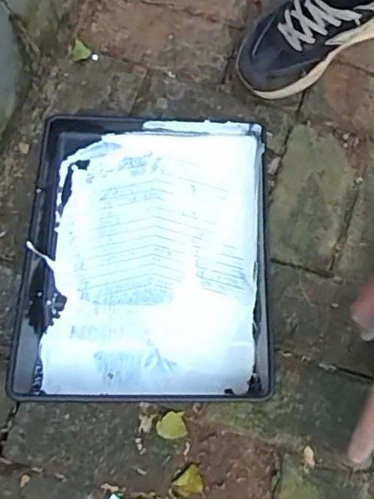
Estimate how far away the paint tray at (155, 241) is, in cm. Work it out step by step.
Endpoints: (130, 117), (130, 402)
True size ~ 35.1 cm
Apparent size = 402 - 117 = 285 px
Focal length ~ 570 px
Depth = focal length * true size / apparent size = 570 * 35.1 / 285 = 70.2 cm
